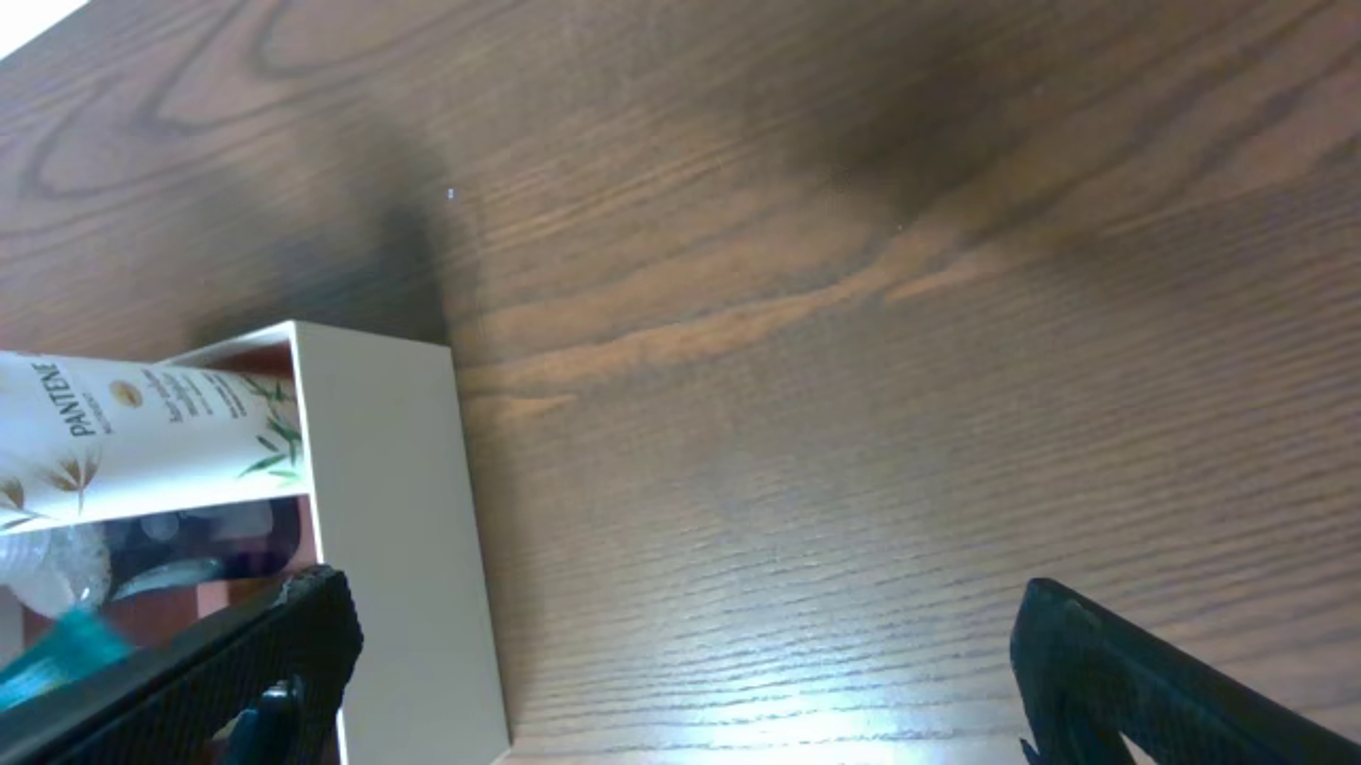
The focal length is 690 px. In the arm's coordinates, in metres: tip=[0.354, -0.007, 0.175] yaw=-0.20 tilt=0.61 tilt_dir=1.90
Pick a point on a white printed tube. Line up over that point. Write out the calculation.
White printed tube: pixel (135, 438)
Where the gripper would land: (835, 511)
Gap right in the image ≈ -0.198 m
Gap up in the image ≈ 0.026 m
Image right, in the arm's axes = (cos(yaw), sin(yaw)) = (cos(-0.20), sin(-0.20)) = (0.980, -0.199)
Image up, in the arm's axes = (-sin(yaw), cos(yaw)) = (0.199, 0.980)
Move = gap right · image right + gap up · image up = -0.198 · (0.980, -0.199) + 0.026 · (0.199, 0.980) = (-0.189, 0.065) m
New position = tip + move = (0.354, -0.007) + (-0.189, 0.065) = (0.165, 0.058) m
Distance to move = √((-0.189)² + 0.065²) = 0.200 m
Lined up before moving (within 0.02 m)? 0.200 ≥ 0.02, so no
